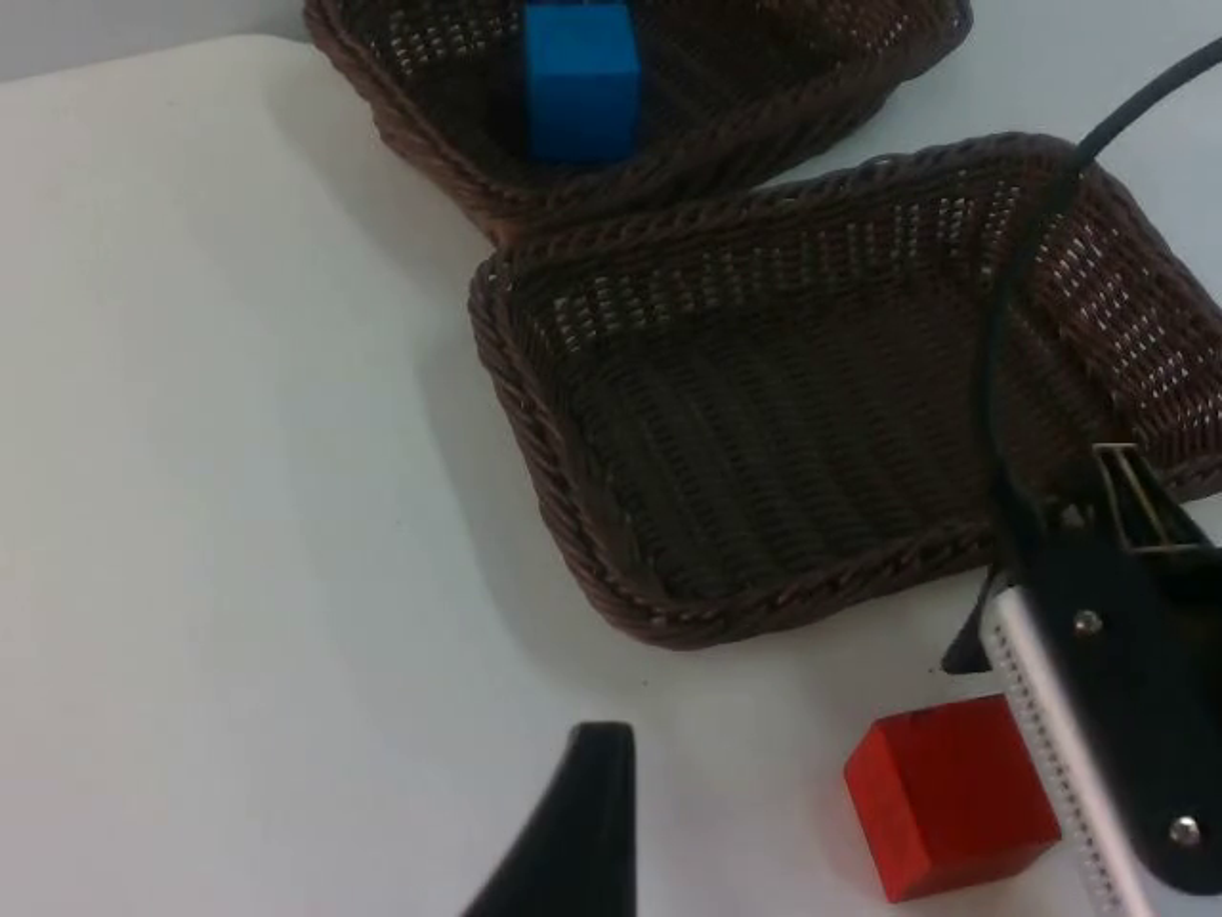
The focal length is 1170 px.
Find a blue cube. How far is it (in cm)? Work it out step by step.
Position in the image: (583, 65)
Opposite edges: (528, 84), (640, 82)
Span in the image = √((640 − 528)² + (84 − 82)²) = 112 px
Physical span ≈ 5.2 cm
Distance = focal length × physical span ÷ span in the image = 1170 × 5.2 ÷ 112 = 54.3 cm
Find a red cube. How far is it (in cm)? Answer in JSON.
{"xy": [944, 782], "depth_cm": 37.7}
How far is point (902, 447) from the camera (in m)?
0.495
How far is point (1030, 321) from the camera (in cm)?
54.1
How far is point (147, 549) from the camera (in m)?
0.458
